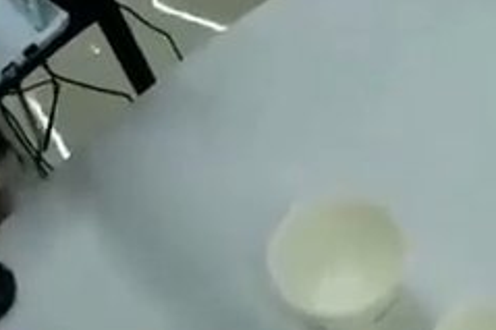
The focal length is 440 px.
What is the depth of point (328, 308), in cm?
20.6
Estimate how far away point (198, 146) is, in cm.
41.0
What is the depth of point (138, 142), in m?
0.43
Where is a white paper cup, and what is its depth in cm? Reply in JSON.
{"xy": [337, 252], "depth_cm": 22.7}
